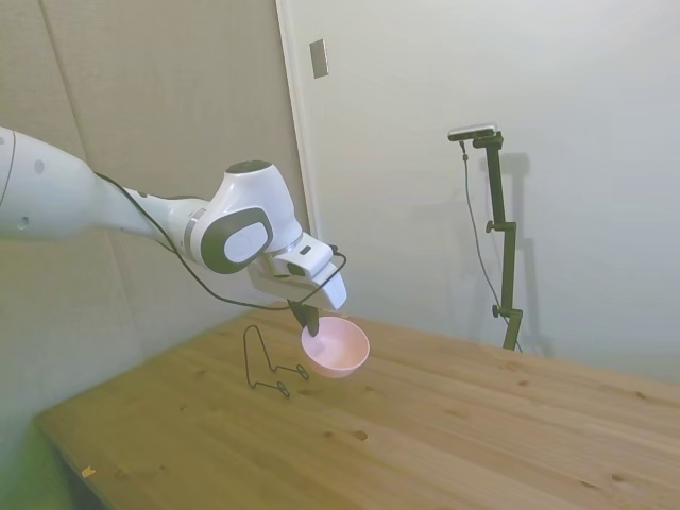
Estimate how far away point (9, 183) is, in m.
0.378
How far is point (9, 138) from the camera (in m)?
0.389
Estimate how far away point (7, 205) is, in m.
0.383
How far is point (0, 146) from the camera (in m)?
0.378
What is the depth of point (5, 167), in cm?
37.7
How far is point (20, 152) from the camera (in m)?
0.389
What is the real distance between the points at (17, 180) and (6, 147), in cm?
3.2
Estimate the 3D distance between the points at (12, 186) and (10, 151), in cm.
3.3
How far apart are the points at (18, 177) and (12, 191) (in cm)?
1.4
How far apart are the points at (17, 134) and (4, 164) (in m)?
0.042
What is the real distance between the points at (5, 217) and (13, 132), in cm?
8.4
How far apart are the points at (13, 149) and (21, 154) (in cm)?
0.8
